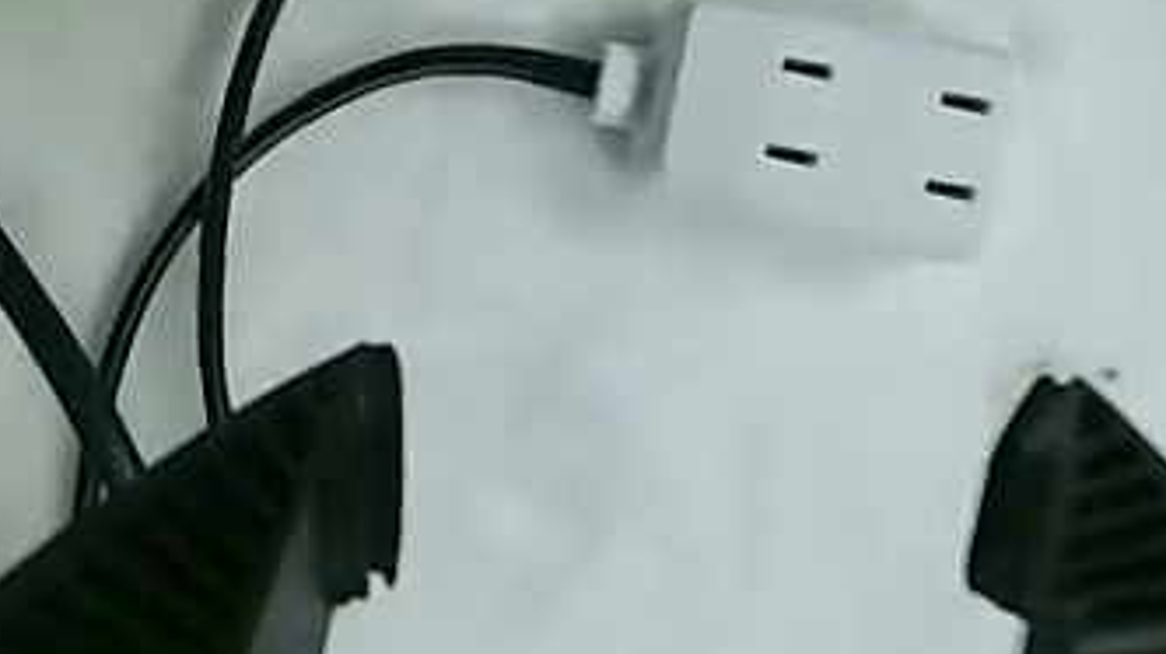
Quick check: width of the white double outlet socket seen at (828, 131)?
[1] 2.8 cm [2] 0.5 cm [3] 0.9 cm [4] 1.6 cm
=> 1
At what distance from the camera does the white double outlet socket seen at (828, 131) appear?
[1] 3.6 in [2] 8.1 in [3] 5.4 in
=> 2
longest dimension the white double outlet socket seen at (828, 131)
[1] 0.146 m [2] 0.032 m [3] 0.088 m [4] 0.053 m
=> 4
